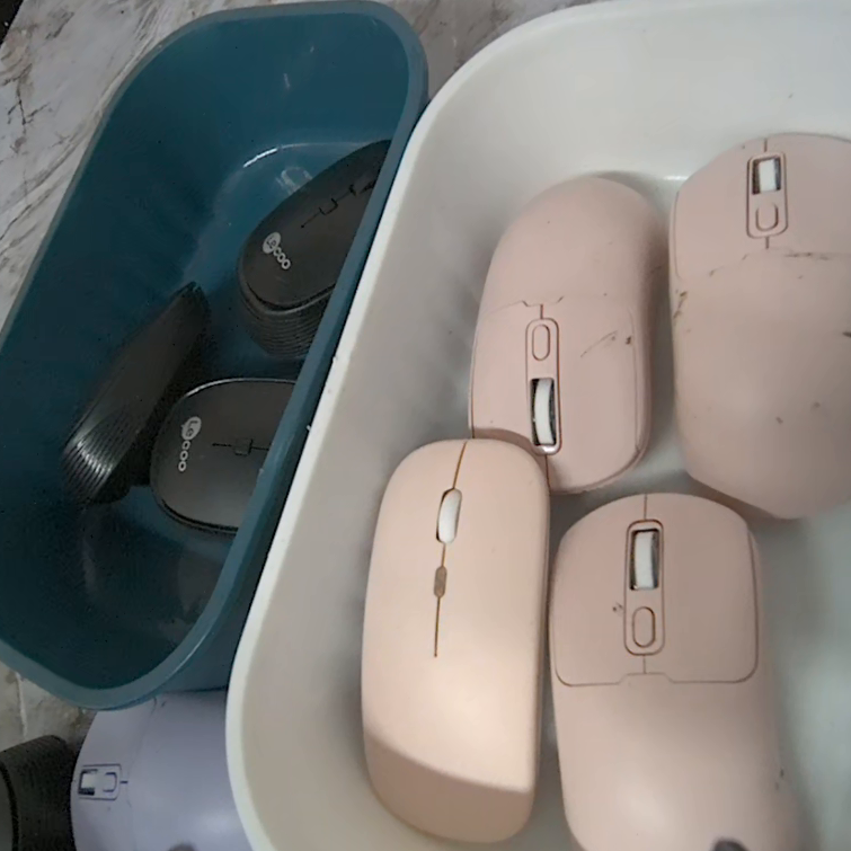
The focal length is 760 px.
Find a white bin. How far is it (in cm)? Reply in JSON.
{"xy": [626, 86], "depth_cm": 24.0}
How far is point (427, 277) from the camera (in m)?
0.248
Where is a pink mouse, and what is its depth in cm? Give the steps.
Location: (656, 612)
Edge pixels: (557, 743), (778, 707)
Size in the image = √((778 - 557)² + (743 - 707)²) = 224 px
Physical size ≈ 5.5 cm
Distance = focal length · physical size / size in the image = 760 · 5.5 / 224 = 18.7 cm
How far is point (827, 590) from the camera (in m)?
0.207
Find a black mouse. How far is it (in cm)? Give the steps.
Location: (295, 250)
Edge pixels: (258, 342), (331, 164)
Size in the image = √((331 - 258)² + (342 - 164)²) = 192 px
Physical size ≈ 7.5 cm
Distance = focal length · physical size / size in the image = 760 · 7.5 / 192 = 29.7 cm
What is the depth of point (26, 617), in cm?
28.1
